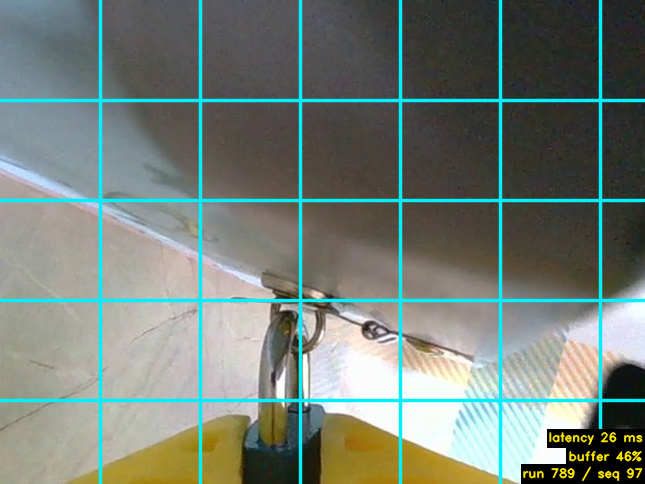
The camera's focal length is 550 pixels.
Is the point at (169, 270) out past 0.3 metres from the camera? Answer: no
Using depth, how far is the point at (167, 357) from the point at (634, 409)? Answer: The estimated distance from the point at (634, 409) to the point at (167, 357) is 0.124 metres.
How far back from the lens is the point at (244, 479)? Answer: Judging by eye, the point at (244, 479) is 0.077 metres from the camera.
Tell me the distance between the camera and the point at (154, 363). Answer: The camera depth at the point at (154, 363) is 0.133 metres.
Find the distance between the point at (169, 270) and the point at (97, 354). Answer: distance from the point at (169, 270) to the point at (97, 354) is roughly 0.026 metres
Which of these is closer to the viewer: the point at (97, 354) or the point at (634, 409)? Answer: Comparing the point at (97, 354) with the point at (634, 409), the nearer to the camera is the point at (97, 354).
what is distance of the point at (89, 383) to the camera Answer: From the lens, the point at (89, 383) is about 0.110 metres away.
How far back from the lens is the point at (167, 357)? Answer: The point at (167, 357) has a depth from the camera of 0.138 metres.
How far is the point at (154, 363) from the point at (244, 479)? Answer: The vector from the point at (154, 363) to the point at (244, 479) has a length of 0.064 metres.
